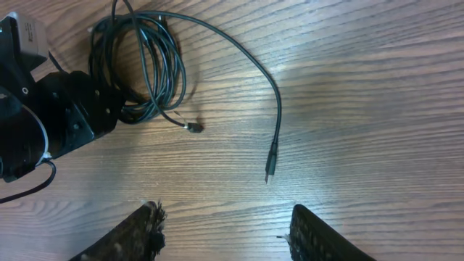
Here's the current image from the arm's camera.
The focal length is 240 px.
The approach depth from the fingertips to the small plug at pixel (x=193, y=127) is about 19.7 cm.
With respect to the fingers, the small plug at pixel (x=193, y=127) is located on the left.
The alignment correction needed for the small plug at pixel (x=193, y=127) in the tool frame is 4.6 cm to the left and 4.9 cm down.
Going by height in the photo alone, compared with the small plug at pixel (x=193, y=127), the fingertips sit lower.
